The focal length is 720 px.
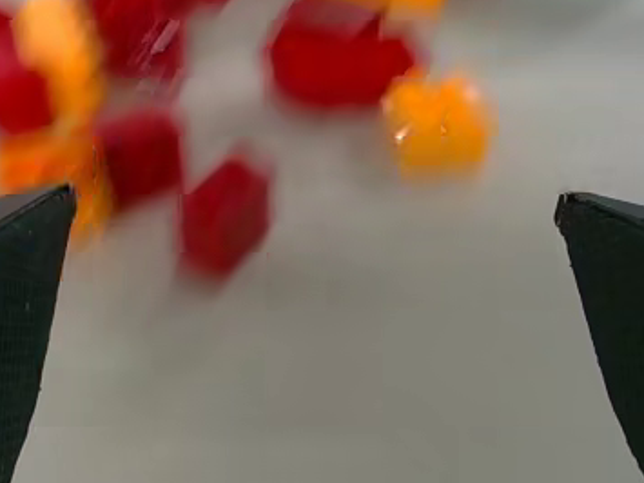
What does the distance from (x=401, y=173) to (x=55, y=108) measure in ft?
0.42

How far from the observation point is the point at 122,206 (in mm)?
239

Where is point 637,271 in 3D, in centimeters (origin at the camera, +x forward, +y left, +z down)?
(8.5, -3.6, 0.3)

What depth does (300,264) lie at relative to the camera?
22.4 cm

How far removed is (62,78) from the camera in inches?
9.96

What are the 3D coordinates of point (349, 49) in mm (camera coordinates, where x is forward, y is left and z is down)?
(276, -11, -75)

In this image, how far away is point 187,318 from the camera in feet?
0.68

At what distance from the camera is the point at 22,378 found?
0.264ft

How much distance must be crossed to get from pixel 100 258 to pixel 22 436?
144mm

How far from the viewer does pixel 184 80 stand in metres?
0.30

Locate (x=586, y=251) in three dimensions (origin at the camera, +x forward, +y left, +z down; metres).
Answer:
(0.095, -0.034, 0.001)

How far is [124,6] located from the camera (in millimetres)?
296

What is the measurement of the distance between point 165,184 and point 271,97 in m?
0.07

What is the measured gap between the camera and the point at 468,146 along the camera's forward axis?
0.862 feet

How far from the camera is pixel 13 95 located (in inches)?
9.57
